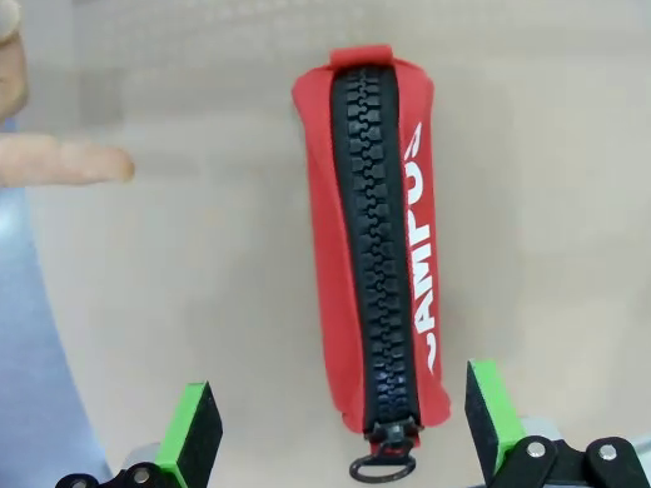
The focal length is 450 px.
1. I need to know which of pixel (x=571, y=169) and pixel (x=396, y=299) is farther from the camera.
Pixel (x=571, y=169).
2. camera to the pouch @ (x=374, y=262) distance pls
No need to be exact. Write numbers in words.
One hundred ninety-two millimetres.
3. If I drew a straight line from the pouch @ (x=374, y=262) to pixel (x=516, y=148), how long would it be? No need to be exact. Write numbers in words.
One hundred fifty-six millimetres.
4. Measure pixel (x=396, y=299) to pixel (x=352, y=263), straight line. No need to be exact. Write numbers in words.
Twenty-five millimetres.
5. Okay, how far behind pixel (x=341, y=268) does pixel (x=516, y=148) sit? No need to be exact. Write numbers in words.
Sixty millimetres.
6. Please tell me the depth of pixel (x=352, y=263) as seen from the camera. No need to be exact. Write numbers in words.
One hundred ninety-seven millimetres.
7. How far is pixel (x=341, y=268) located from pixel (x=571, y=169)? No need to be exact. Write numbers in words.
One hundred eighty-six millimetres.
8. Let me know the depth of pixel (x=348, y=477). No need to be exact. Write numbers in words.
Three hundred thirty-one millimetres.
